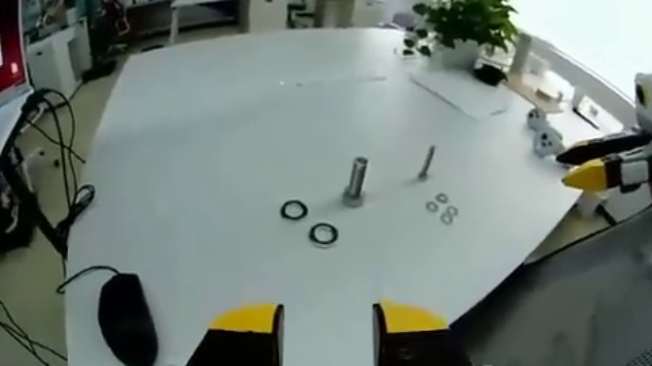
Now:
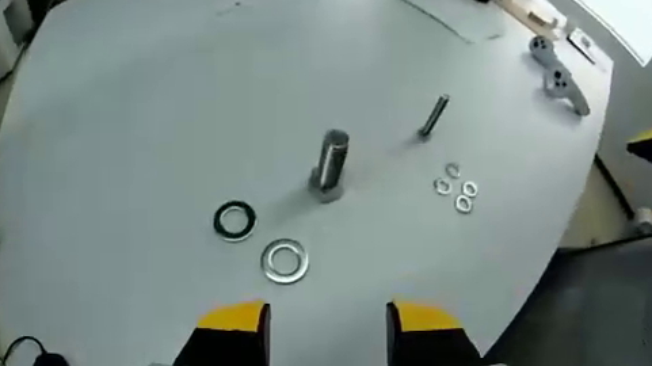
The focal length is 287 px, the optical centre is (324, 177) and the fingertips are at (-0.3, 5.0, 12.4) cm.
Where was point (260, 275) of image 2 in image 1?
[308, 241]
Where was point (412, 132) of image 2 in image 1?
[416, 174]
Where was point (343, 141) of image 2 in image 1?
[364, 162]
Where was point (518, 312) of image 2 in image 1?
[484, 297]
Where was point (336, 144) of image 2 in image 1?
[360, 163]
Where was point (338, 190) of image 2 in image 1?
[361, 199]
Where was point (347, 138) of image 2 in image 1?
[366, 161]
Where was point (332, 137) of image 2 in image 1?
[357, 161]
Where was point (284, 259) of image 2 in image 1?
[324, 234]
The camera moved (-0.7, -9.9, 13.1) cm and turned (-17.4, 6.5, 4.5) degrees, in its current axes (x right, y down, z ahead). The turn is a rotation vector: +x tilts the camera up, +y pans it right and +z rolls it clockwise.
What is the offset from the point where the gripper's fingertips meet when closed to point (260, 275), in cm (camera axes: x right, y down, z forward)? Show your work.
In image 1: (308, 241)
Lens distortion: small
Without the rotation = (308, 241) rotated by (17.4, -6.5, -4.5) degrees = (277, 155)
Disparity in y = 155 − 275 = -120 px
Pixels from centre = 155 − 177 = -22 px
Depth = (focal length × move down − pixels from centre × move ahead) ÷ disparity = (287 × (-9.9) − (-22) × 13.1) ÷ (-120) = (-2841.3 − (-288.2)) ÷ (-120) = -2553.1 ÷ (-120) = 21.3 cm
Right of the camera ≈ -5.0 cm
Down from the camera ≈ 7.7 cm
From the fingertips = (right, down, depth) − fingertips = (-5.0, 7.7, 21.3) − (-0.3, 5.0, 12.4) = (-4.7, 2.7, 8.9) cm
Between the fingers? no
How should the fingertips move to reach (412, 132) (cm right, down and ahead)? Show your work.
In image 1: (416, 174)
Lens distortion: small
Without the rotation = (416, 174) rotated by (17.4, -6.5, -4.5) degrees = (381, 79)
Disparity in y = 79 − 132 = -53 px
Pixels from centre = 79 − 177 = -98 px
Depth = (focal length × move down − pixels from centre × move ahead) ÷ disparity = (287 × (-9.9) − (-98) × 13.1) ÷ (-53) = (-2841.3 − (-1283.8)) ÷ (-53) = -1557.5 ÷ (-53) = 29.4 cm
Right of the camera ≈ 9.5 cm
Down from the camera ≈ -4.9 cm
From the fingertips = (right, down, depth) − fingertips = (9.5, -4.9, 29.4) − (-0.3, 5.0, 12.4) = (9.8, -9.9, 17.0) cm
Between the fingers? no
